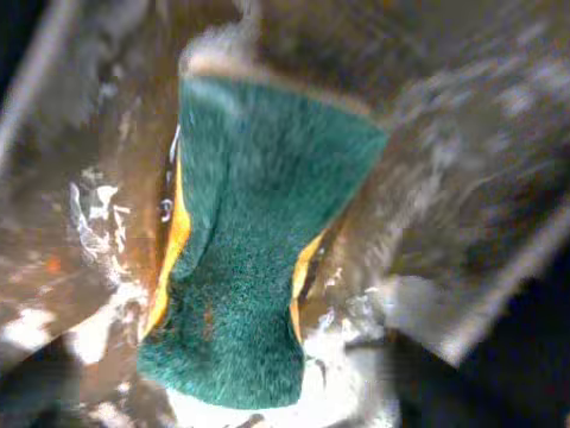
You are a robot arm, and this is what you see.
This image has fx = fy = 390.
the sponge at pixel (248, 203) forward separation from the fingertips along the tool axis ... 3 cm.
horizontal and vertical gripper correction for the sponge ... Right 0 cm / up 3 cm.
